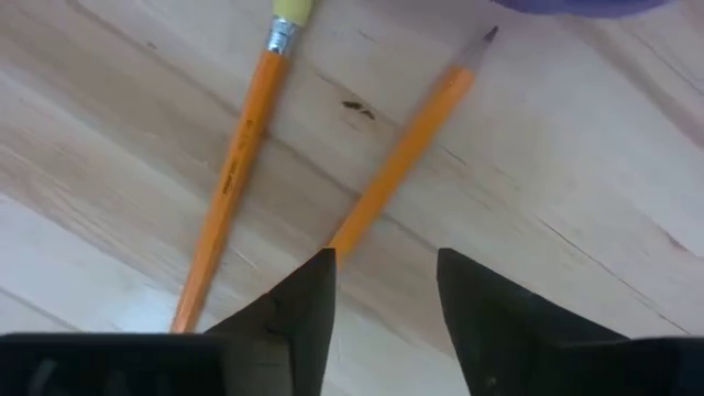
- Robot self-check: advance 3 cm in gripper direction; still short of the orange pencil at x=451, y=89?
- no
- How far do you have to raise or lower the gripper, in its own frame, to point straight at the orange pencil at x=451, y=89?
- up: 4.9 cm
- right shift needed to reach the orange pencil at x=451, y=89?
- yes
